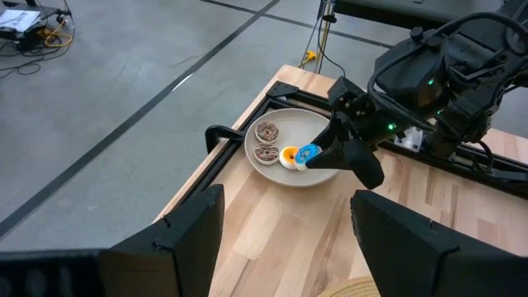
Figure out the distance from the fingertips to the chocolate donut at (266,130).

Approximately 0.443 meters

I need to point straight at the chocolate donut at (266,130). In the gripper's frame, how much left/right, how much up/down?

0.011 meters to the left, 0.093 meters down

